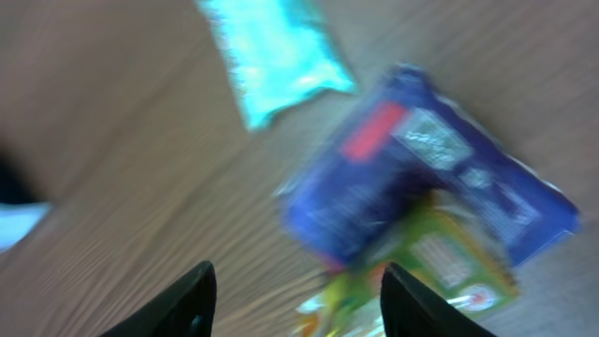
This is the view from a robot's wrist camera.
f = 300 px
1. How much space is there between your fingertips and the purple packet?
about 96 millimetres
